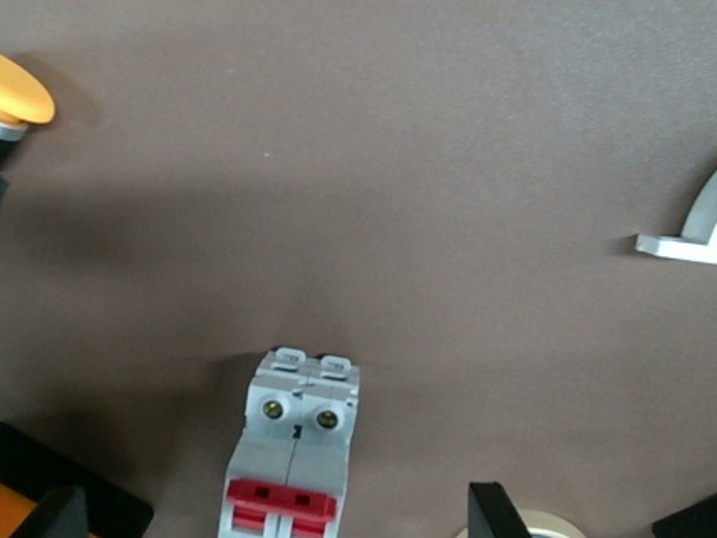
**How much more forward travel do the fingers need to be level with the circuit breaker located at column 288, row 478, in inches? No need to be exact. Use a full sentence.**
Along the gripper's pointing direction, the circuit breaker located at column 288, row 478 lies ahead of the fingertips by 1in.

